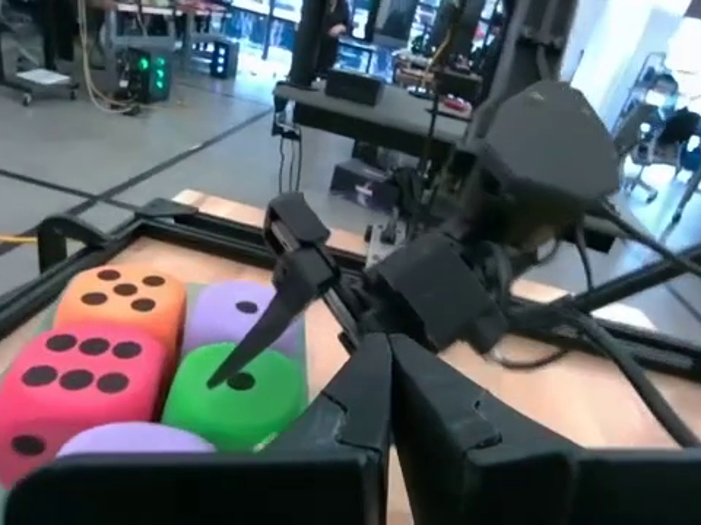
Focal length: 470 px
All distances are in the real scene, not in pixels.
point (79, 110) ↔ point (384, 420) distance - 4.33 meters.
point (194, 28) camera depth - 5.06 meters.
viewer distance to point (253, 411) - 0.27 meters.
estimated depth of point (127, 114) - 3.83 meters.
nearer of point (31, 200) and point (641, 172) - Point (31, 200).
